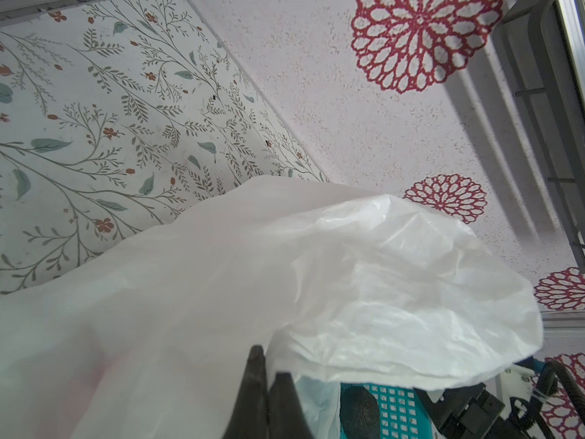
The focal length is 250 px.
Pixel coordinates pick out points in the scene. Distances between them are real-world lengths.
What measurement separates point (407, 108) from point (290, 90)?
0.236m

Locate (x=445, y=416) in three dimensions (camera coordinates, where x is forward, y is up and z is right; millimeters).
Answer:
(303, -212, 174)

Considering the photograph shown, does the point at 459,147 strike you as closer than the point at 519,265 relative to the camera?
Yes

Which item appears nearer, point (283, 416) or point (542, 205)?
point (283, 416)

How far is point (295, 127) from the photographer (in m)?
0.576

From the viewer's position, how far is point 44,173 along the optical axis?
0.691ft

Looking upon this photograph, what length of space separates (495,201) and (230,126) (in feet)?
1.908

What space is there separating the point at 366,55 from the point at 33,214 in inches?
20.54

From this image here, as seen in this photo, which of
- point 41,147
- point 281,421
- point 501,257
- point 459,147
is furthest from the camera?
point 501,257

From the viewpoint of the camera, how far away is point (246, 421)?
59 millimetres

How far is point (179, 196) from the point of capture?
12.13 inches

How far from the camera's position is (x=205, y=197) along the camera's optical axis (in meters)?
0.336

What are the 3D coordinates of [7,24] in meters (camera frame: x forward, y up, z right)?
(0.221, 0.189, -0.293)

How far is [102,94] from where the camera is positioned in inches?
10.68

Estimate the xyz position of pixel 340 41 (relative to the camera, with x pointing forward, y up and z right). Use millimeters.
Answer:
(449, 300, 84)

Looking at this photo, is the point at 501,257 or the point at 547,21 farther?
the point at 501,257

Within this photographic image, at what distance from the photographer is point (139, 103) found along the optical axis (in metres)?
0.303

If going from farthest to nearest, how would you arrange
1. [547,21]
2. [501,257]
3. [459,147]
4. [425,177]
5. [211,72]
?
[501,257]
[425,177]
[459,147]
[211,72]
[547,21]

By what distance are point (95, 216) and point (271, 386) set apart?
0.847 ft

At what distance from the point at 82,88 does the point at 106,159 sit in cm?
8.3

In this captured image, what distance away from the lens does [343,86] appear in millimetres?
499

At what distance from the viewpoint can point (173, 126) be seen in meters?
0.330

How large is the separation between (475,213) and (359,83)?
1.298 feet
